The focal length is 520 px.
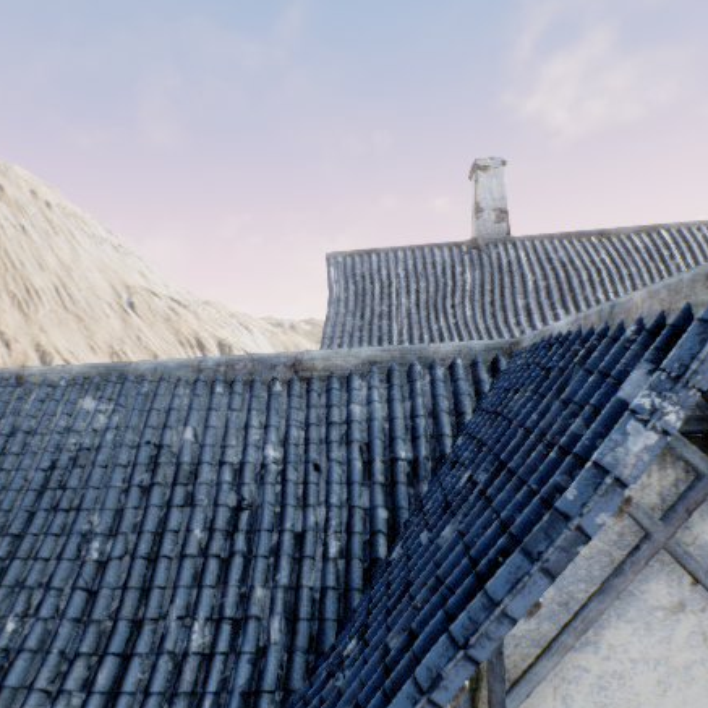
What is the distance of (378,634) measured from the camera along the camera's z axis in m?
2.53

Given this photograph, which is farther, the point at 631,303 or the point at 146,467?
the point at 146,467

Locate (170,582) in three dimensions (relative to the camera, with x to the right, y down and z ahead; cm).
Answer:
(-136, 170, 369)

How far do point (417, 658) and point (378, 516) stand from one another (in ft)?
6.31

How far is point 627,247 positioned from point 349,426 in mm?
12580

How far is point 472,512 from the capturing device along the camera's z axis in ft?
8.28

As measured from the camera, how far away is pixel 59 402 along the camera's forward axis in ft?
16.1

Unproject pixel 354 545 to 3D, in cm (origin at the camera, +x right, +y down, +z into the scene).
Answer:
(-1, 141, 374)

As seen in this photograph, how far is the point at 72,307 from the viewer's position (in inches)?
2559

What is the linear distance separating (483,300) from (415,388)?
369 inches

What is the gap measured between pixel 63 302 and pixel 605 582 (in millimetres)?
73642

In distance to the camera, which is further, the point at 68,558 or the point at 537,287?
the point at 537,287

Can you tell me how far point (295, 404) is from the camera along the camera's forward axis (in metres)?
4.65

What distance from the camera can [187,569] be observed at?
3691 mm

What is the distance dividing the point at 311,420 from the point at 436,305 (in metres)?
9.47

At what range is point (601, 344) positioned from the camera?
8.32 ft

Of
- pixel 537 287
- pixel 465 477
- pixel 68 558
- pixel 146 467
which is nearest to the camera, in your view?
pixel 465 477

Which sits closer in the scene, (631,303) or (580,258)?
(631,303)

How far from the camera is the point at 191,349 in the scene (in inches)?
2768

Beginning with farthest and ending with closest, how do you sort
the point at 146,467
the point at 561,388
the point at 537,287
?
the point at 537,287 → the point at 146,467 → the point at 561,388

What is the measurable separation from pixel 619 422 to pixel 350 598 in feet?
8.01

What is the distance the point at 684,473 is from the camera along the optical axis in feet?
8.30

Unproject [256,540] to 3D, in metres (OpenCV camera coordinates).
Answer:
(-0.74, 1.41, 3.81)
